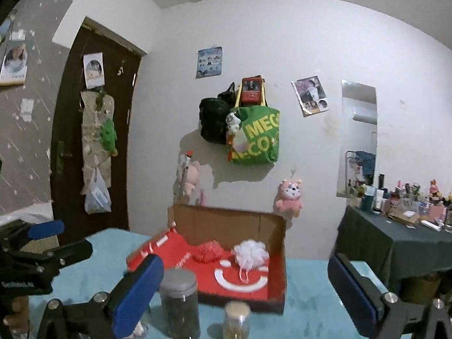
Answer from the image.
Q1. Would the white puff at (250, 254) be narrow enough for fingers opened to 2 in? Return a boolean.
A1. False

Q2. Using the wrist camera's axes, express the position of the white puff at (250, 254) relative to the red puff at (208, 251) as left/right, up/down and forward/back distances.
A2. Right: 4.4 in, down: 0.3 in and back: 0.1 in.

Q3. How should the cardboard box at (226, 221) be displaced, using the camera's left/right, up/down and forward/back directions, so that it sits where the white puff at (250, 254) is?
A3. Right: 2.7 in, down: 3.1 in and back: 3.2 in.

